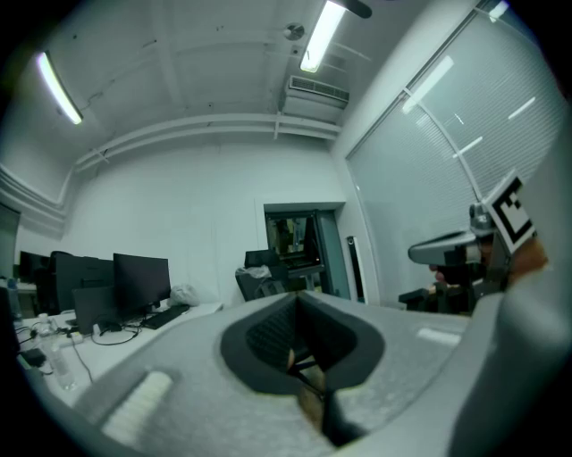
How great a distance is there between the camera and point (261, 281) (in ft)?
4.222

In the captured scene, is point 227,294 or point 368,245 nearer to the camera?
point 227,294

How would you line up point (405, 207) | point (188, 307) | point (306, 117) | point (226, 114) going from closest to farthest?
point (188, 307) → point (405, 207) → point (226, 114) → point (306, 117)

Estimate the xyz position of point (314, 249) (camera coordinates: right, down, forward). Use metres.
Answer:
(0.403, 0.383, 2.242)

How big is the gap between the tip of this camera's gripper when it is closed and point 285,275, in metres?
1.430

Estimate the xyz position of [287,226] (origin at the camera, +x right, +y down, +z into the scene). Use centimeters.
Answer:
(-5.0, -1.2, 225.0)

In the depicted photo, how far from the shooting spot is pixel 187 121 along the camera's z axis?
1.322 m

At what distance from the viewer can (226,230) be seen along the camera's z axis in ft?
5.172

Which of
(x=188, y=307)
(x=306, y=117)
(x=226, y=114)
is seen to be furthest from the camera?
(x=306, y=117)

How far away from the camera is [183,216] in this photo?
4.906 ft

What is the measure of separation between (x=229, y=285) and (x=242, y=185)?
1.322 m

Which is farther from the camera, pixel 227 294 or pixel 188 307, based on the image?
pixel 227 294

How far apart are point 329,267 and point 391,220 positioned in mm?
1142

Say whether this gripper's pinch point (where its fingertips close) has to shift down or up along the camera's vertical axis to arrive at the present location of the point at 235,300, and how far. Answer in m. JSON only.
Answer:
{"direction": "down", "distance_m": 0.801}

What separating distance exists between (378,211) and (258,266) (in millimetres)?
1650

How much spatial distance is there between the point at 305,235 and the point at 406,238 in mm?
1496

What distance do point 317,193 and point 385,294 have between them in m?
1.775

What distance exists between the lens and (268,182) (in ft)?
6.190

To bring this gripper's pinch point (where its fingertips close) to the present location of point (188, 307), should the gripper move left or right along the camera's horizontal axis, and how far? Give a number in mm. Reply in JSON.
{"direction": "left", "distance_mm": 1041}

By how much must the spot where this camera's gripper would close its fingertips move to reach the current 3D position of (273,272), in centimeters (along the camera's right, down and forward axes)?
(-19.0, 45.5, 133.1)

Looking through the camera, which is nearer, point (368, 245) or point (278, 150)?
point (368, 245)

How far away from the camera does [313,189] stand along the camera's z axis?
2032 millimetres

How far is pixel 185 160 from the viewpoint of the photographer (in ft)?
5.566

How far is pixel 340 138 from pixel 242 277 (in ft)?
8.495

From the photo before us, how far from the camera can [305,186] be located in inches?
79.03

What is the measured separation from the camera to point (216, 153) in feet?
6.057

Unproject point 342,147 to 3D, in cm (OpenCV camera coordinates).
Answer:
(89.8, -136.5, 203.5)
